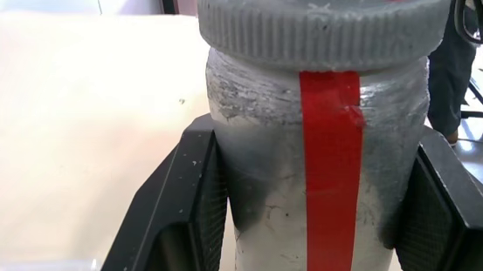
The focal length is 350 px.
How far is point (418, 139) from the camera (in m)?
0.067
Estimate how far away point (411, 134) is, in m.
0.063
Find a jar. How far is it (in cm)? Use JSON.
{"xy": [318, 176], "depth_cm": 6.2}
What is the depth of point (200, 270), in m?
0.064
